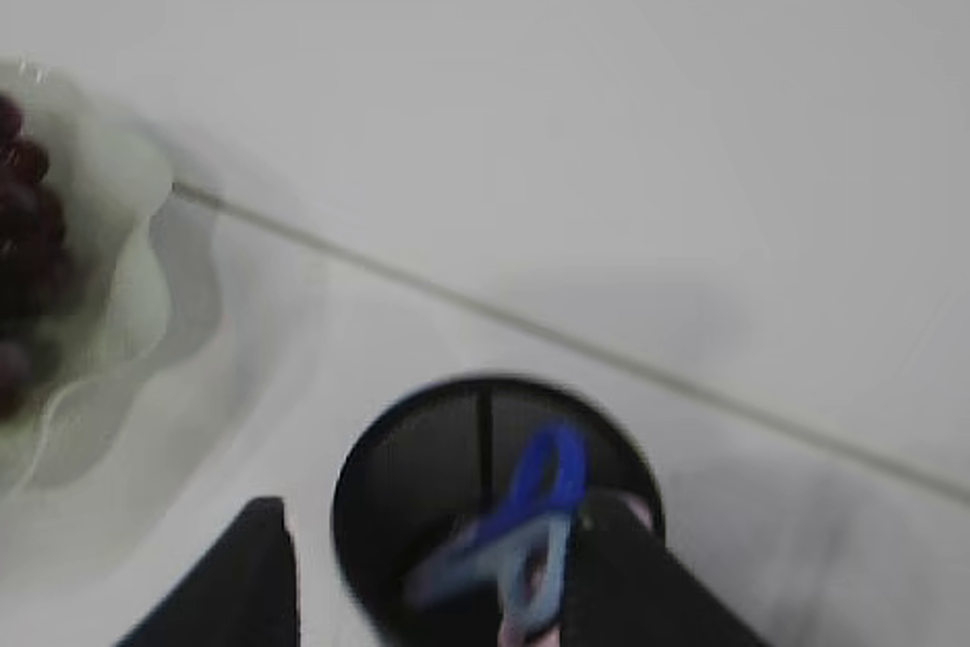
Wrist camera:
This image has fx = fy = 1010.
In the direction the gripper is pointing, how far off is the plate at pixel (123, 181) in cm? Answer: 29.2 cm
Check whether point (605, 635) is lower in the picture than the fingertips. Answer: yes
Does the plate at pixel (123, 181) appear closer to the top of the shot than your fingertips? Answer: yes
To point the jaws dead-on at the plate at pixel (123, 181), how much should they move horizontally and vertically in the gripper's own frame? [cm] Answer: 11.4 cm left; 4.9 cm down
